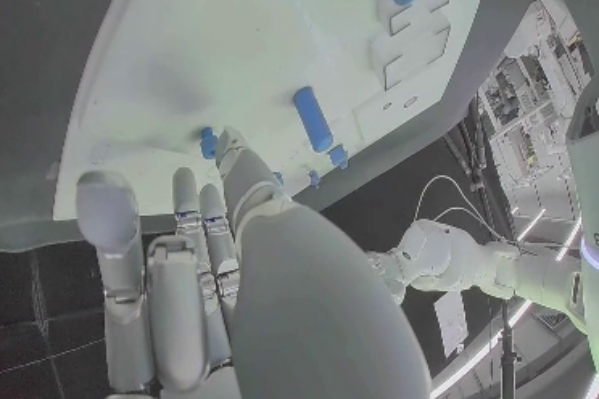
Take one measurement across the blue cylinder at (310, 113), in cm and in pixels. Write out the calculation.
Physical span: about 4.1 cm
Opposite edges: (301, 91), (326, 150)
Span in pixels = sqrt((326 - 301)^2 + (150 - 91)^2) = 64 px
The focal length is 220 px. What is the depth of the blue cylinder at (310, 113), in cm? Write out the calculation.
Depth = focal length * physical span / span in pixels = 220 * 4.1 / 64 = 14.1 cm
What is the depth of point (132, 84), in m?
0.088
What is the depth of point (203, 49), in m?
0.093
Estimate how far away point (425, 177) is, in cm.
66.2
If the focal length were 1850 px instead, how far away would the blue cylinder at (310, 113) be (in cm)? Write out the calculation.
Depth = focal length * physical span / span in pixels = 1850 * 4.1 / 64 = 118.5 cm
